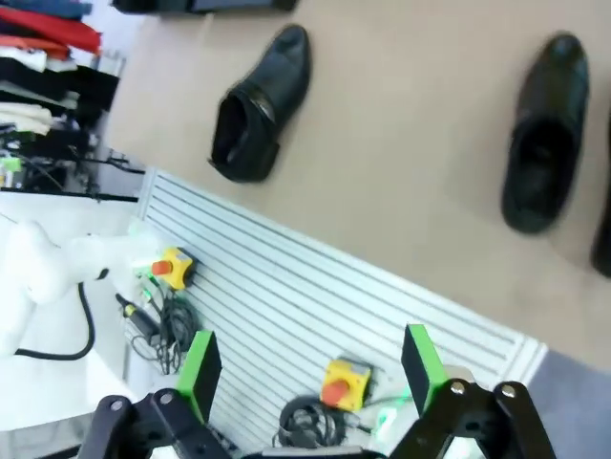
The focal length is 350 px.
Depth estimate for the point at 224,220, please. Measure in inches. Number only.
30.7
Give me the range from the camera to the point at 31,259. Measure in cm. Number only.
56.5
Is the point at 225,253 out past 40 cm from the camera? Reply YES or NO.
YES
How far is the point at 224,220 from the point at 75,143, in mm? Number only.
2640
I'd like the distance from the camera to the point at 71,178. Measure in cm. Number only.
290.5
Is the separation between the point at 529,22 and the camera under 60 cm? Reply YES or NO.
YES
